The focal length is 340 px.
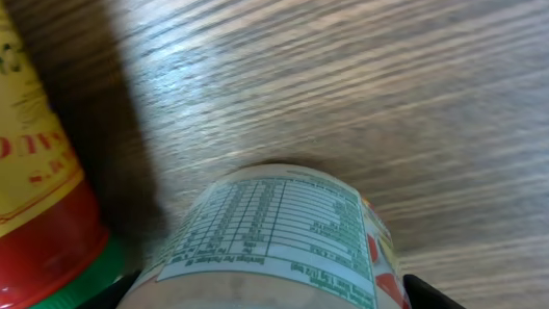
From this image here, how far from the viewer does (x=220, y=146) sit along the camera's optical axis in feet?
0.337

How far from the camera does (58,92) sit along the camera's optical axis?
0.104 m

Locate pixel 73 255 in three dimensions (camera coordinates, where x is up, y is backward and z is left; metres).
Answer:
(-0.028, -0.091, 0.055)

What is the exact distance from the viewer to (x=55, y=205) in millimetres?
87

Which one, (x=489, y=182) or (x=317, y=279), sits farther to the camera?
(x=489, y=182)

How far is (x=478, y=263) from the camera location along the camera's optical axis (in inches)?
4.13

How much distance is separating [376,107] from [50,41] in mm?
96

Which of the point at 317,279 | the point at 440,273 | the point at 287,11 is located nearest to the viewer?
the point at 317,279

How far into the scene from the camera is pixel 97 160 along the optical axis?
0.111 m

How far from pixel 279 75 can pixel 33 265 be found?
3.18 inches

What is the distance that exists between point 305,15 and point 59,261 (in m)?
0.091

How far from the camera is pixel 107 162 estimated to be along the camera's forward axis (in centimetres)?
11.1

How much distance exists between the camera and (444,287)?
11.0 cm

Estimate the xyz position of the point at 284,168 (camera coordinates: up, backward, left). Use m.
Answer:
(-0.004, -0.097, -0.003)

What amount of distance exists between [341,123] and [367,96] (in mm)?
10

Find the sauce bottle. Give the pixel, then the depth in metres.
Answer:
(4, 178), 0.078 metres

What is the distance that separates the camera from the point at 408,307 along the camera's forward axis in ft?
0.249
